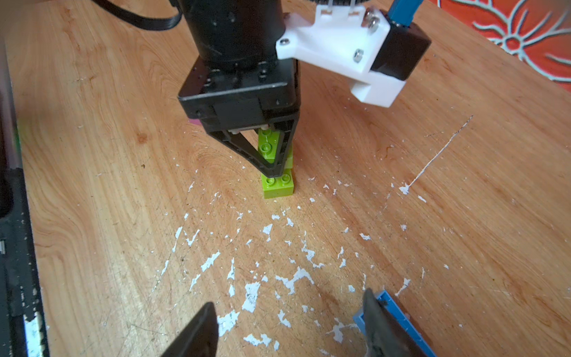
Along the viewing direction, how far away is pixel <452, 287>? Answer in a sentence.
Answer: Its depth is about 8.6 inches.
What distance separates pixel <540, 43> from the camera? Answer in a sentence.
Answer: I'd estimate 15.4 inches.
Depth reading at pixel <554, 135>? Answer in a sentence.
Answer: It's roughly 12.6 inches from the lens.
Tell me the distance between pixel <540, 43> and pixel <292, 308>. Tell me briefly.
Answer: About 22.5 inches.
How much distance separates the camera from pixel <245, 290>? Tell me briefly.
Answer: Roughly 8.2 inches from the viewpoint.
